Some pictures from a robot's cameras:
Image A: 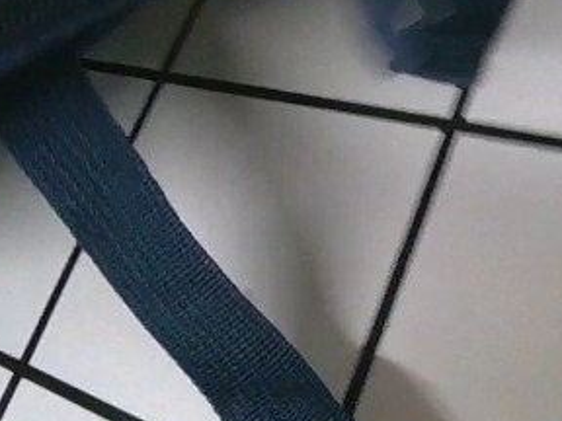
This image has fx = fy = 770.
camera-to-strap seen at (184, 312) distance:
18 centimetres
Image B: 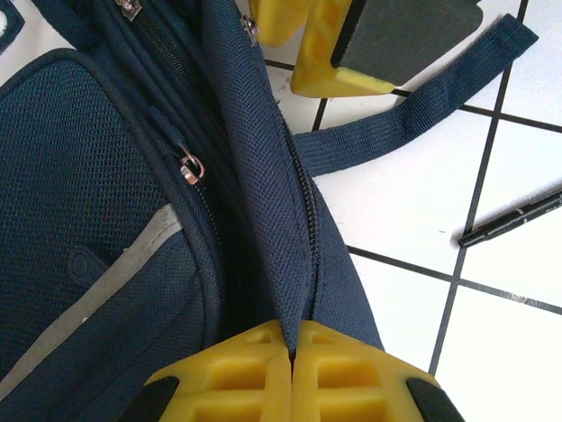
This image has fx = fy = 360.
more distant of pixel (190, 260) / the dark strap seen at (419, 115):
the dark strap seen at (419, 115)
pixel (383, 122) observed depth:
21 centimetres
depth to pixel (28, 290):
14 centimetres
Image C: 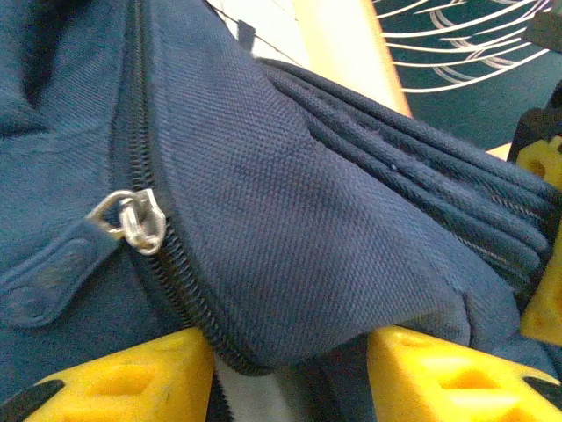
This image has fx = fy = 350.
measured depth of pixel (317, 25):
59 centimetres
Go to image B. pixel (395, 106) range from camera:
21 centimetres
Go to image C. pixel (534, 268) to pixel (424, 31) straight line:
51 centimetres
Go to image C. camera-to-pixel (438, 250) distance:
8 centimetres
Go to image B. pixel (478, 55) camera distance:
21 centimetres
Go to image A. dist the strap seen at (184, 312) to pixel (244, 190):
5 centimetres
